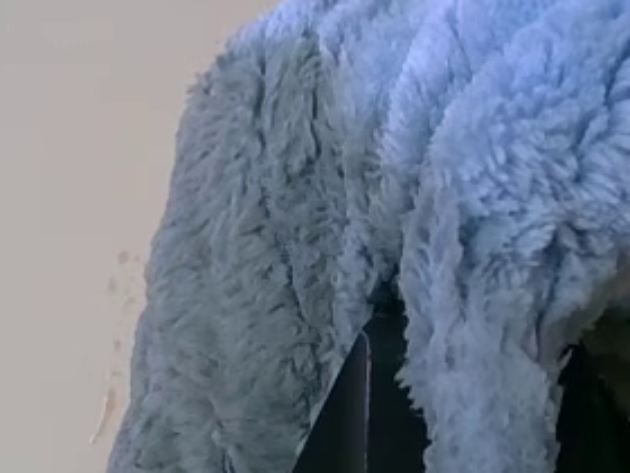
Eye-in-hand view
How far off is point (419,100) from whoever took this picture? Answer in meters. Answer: 0.099m
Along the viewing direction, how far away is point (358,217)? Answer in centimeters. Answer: 10.5cm
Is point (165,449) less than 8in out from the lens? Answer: Yes
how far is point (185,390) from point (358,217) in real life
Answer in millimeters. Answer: 32mm
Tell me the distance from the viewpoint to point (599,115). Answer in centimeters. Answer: 8.8cm
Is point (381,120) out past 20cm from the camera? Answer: No
